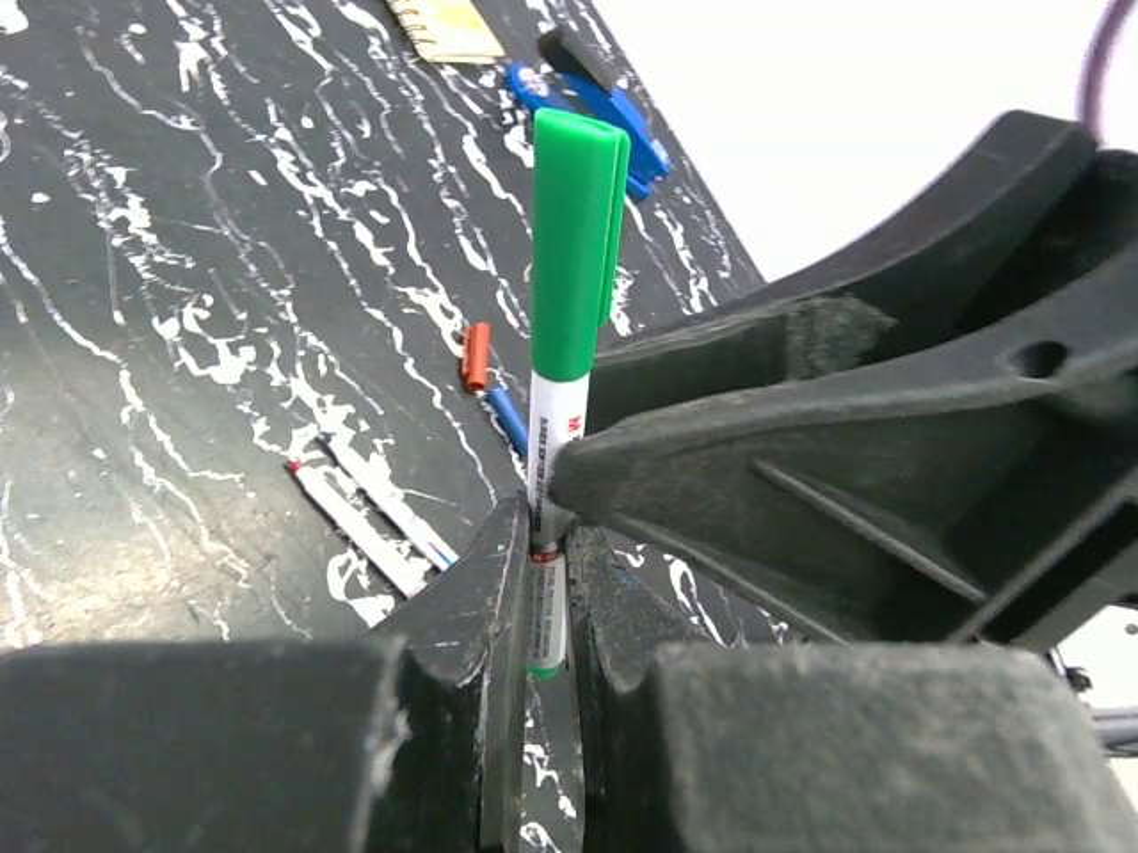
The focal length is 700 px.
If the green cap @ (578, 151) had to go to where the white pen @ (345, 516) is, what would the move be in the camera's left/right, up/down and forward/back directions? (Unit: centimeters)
Left: 9.9 centimeters, then down: 7.5 centimeters, then forward: 23.0 centimeters.
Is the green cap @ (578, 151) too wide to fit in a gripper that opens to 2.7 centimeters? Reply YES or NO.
NO.
